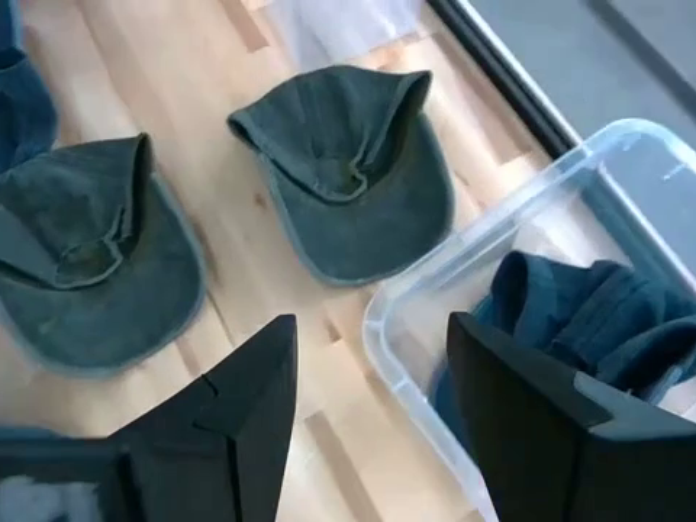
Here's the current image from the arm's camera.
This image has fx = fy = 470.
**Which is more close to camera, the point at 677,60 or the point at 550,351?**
the point at 550,351

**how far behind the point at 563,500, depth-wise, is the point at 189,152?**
15.9 in

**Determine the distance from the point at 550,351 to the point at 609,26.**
66.3 in

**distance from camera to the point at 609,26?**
64.0 in

